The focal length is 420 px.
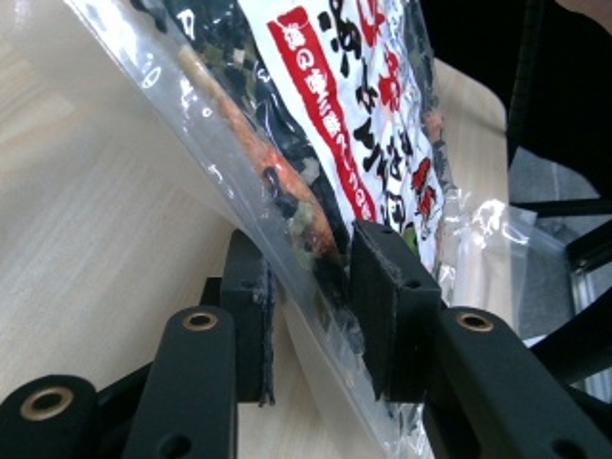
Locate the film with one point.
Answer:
(291, 192)

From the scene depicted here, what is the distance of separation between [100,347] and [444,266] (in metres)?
0.169

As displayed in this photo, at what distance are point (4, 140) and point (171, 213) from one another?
76 mm

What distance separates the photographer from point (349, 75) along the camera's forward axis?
0.138 metres

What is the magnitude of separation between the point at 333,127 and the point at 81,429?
0.352 ft

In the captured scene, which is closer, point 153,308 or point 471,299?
point 153,308

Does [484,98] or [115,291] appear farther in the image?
[484,98]

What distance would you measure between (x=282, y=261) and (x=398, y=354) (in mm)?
32

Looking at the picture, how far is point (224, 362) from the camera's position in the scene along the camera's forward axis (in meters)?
0.059

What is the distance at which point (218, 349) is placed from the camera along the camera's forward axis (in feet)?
0.205

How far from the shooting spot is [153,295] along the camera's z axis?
159 mm

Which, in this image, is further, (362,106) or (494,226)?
(494,226)

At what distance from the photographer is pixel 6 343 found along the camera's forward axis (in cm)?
13.0

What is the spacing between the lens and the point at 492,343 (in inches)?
2.64

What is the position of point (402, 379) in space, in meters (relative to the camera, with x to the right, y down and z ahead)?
(0.018, 0.028, 0.080)

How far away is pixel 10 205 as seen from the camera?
0.154 metres

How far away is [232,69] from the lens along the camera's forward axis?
87 mm

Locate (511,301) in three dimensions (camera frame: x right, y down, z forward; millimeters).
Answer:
(110, 38, 230)
